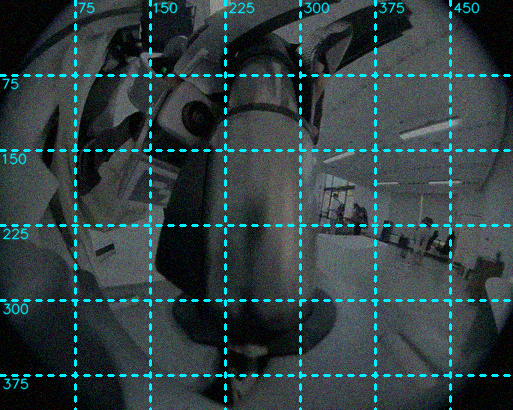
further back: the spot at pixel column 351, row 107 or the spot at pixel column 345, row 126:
The spot at pixel column 345, row 126.
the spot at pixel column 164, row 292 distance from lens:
0.84 meters.
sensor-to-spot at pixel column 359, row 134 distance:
2.15 meters.
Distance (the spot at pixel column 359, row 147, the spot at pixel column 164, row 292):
4.83 meters.
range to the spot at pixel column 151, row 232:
1.23 meters.
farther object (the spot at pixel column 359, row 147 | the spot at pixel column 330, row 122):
The spot at pixel column 359, row 147.
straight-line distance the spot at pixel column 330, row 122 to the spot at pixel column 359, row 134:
0.85 meters.
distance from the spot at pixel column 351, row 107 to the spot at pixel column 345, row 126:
0.63 meters.
